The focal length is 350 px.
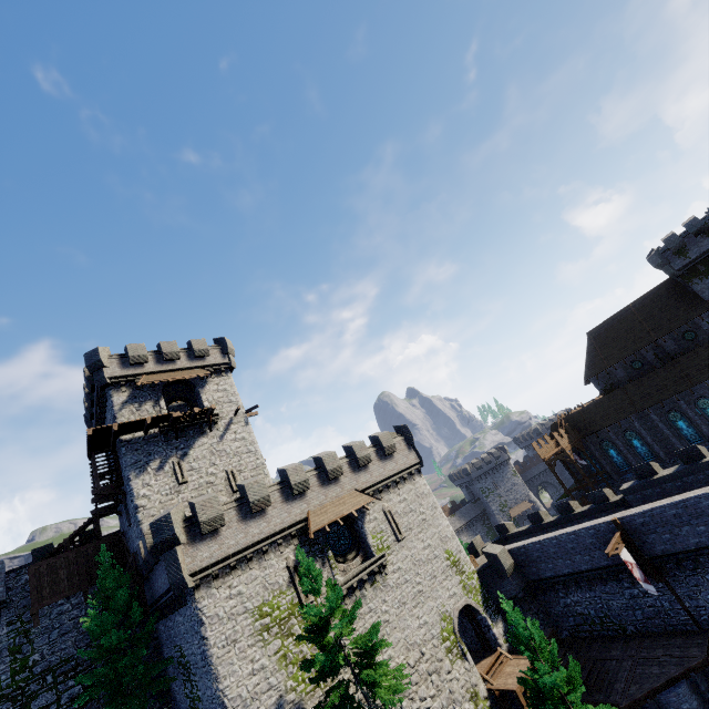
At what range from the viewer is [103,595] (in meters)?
22.4

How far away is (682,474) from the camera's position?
23.6m

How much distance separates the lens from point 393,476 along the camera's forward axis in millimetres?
29266

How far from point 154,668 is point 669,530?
32.2 meters

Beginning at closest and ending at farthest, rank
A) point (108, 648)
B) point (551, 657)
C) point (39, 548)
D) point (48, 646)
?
point (551, 657)
point (108, 648)
point (48, 646)
point (39, 548)

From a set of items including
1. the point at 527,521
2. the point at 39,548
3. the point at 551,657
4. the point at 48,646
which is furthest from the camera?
the point at 527,521

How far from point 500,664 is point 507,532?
11.4m

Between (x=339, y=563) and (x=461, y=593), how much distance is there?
32.9ft

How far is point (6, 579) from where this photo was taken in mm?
24469

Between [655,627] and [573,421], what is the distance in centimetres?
2904

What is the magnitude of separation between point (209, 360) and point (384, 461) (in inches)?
723

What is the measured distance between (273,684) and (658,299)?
179 feet

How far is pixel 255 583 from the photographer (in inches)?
798

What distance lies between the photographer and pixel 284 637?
63.9 feet

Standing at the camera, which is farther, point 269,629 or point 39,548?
point 39,548

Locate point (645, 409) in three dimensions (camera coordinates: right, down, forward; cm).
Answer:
(3415, 644, 4162)

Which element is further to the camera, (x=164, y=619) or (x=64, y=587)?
(x=64, y=587)

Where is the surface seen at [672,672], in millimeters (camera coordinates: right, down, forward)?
(17576, 17576, 19562)

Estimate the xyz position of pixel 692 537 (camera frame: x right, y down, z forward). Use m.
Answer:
(19.88, 10.77, 20.83)

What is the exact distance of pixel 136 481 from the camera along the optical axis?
81.9ft

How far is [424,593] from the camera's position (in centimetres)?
2505

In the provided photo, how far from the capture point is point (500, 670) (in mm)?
23766

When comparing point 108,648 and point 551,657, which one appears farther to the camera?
point 108,648
